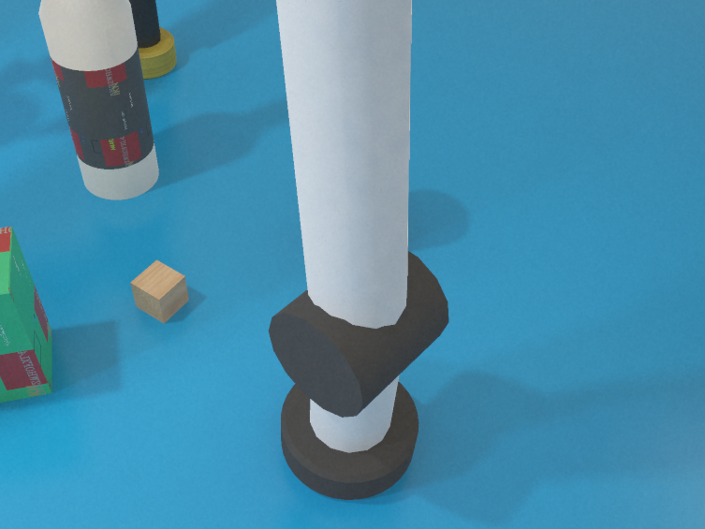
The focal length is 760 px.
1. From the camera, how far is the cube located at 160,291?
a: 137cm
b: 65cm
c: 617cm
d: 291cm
b
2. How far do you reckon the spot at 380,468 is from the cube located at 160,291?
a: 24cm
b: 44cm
a
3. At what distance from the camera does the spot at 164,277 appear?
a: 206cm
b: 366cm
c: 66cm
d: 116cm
c
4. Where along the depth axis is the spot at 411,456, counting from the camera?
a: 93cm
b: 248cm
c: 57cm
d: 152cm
c
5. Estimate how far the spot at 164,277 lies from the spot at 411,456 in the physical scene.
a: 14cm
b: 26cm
b
